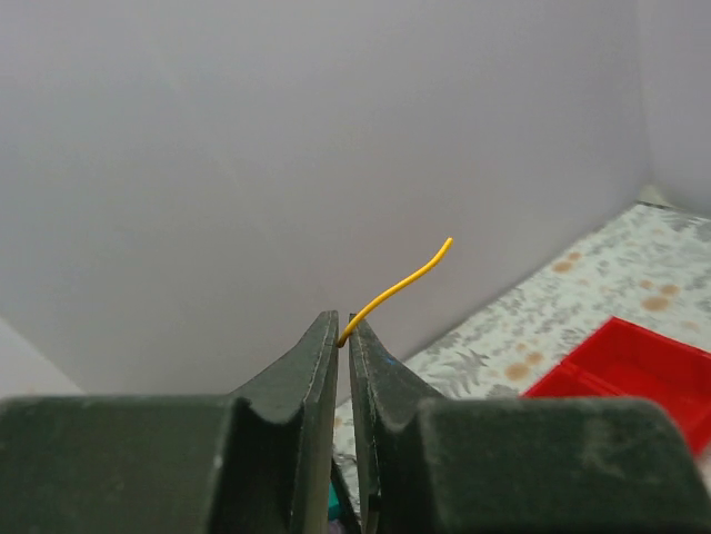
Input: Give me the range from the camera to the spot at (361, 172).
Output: Somewhere near 72.7 cm.
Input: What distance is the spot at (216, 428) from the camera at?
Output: Approximately 3.7 cm.
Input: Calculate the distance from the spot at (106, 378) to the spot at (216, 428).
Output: Approximately 77.5 cm.
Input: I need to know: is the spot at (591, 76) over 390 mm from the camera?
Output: yep
